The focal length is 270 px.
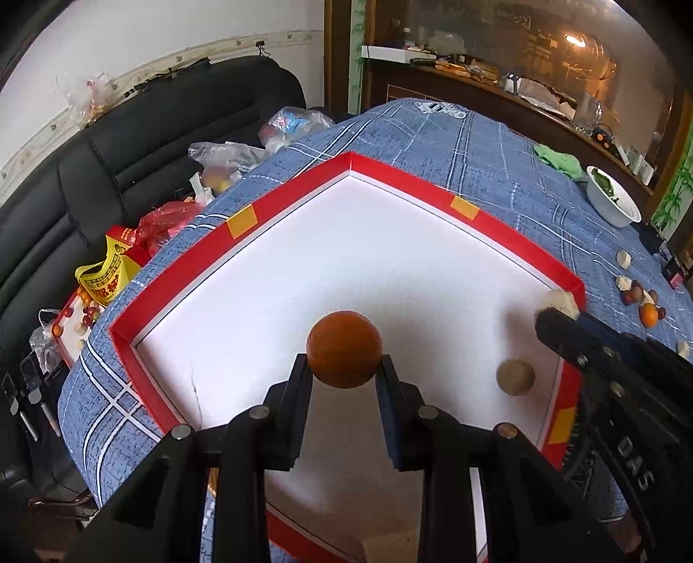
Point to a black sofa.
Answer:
[130,143]

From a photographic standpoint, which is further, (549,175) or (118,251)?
(118,251)

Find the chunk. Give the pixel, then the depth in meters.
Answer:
[561,303], 0.100 meters

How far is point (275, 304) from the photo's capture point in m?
0.165

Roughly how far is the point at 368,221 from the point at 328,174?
0.064 m

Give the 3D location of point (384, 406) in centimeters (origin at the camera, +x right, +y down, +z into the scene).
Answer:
(1.5, 4.0, 8.9)

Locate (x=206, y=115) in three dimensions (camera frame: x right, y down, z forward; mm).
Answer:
(-496, -643, 713)

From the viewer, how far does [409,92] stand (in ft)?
2.566

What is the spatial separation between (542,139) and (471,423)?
2.843 ft

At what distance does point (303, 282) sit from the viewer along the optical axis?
0.176 meters

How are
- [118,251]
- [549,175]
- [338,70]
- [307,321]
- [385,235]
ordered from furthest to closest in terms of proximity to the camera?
[338,70] → [118,251] → [549,175] → [385,235] → [307,321]

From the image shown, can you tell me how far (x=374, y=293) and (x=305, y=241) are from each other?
6.7 centimetres

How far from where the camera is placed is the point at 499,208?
0.820 ft

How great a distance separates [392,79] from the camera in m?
0.788

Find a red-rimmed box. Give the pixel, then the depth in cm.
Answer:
[303,191], 21.6 cm

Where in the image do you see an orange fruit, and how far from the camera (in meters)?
(344, 355), 0.101 meters

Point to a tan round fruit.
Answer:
(516, 377)

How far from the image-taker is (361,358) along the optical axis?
0.336 ft

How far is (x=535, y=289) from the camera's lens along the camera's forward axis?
7.24 inches

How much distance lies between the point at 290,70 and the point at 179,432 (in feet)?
4.902

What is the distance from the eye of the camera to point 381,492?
0.105 m

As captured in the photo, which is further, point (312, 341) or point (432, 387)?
point (432, 387)
